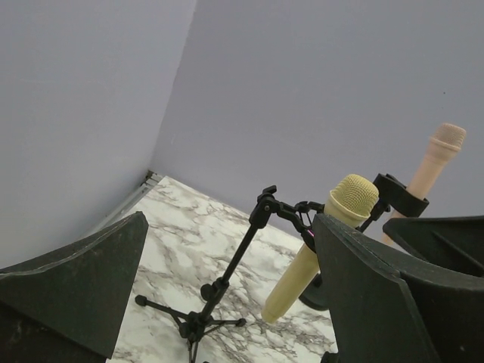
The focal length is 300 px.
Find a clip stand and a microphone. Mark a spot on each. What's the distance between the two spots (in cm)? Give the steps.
Clip stand: at (394, 194), depth ≈ 53.6 cm
Microphone: at (444, 147), depth ≈ 47.7 cm
Difference in the image plane ≈ 9.5 cm
Depth difference = 53.6 − 47.7 = 5.9 cm
Distance = √(difference in the image plane² + depth difference²) = √(9.5² + 5.9²) = 11.2 cm
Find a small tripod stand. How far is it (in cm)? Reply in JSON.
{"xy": [192, 329], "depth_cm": 43.3}
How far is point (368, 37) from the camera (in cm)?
61.4
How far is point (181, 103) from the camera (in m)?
0.752
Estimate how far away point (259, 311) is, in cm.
58.5
